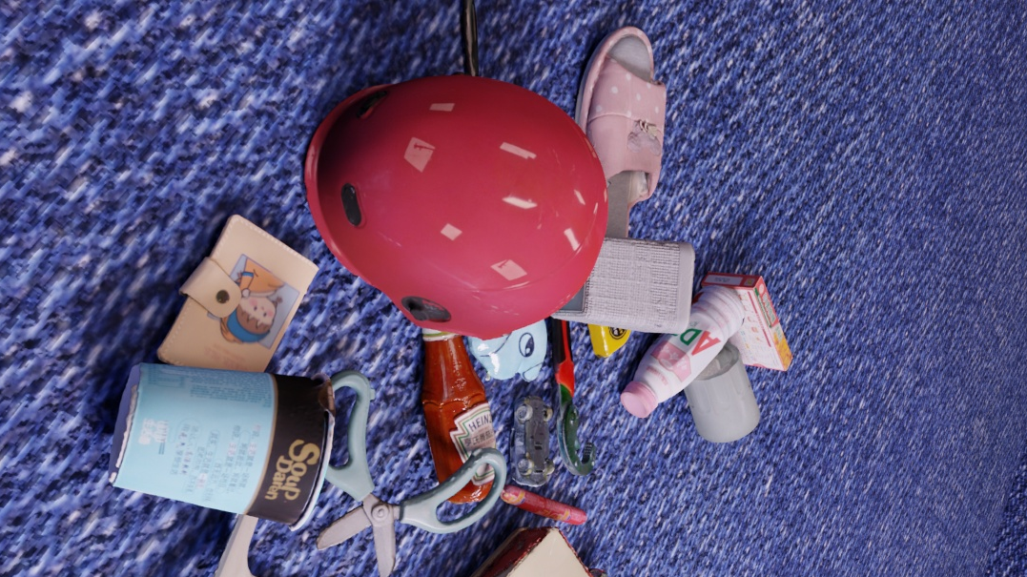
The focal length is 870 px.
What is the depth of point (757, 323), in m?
1.119
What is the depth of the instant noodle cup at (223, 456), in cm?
57.6
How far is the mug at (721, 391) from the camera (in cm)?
111.0
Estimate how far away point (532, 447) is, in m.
0.856
